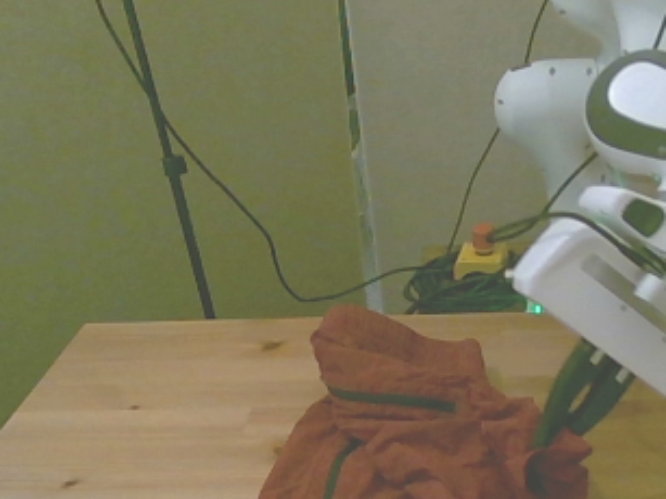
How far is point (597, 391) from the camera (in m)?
0.658
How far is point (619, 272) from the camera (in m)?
0.633
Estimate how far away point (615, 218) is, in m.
0.605
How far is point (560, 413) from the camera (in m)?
0.655
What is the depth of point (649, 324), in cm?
64.7
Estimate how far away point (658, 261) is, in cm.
63.6
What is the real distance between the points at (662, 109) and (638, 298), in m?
0.139
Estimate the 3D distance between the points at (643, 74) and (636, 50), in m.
0.028
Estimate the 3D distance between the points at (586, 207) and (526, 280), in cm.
7.5
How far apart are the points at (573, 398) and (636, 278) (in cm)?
10.2
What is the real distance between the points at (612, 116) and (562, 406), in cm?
22.3
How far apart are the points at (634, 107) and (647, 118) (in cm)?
1.5
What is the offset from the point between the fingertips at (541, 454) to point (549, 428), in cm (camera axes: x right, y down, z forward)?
0.5, -2.1, -1.5
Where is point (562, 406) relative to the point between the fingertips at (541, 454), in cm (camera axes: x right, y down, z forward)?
1.5, -3.8, -1.8
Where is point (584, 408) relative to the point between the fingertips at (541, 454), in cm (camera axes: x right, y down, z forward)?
3.2, -3.6, -1.3
